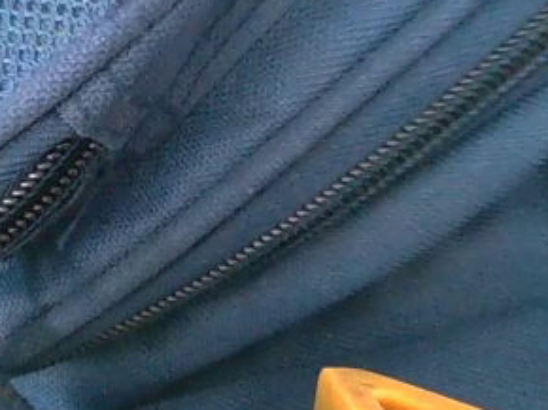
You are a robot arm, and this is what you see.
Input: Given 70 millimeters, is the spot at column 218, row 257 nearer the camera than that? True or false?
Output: False.
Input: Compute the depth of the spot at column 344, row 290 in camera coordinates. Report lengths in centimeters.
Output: Roughly 11.6 centimeters.
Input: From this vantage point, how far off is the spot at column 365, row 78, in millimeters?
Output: Roughly 102 millimeters.
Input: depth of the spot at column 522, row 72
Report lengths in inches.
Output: Roughly 4.2 inches.
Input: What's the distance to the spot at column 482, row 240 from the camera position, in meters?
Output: Roughly 0.122 meters.
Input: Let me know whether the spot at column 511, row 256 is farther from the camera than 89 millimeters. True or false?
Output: True.
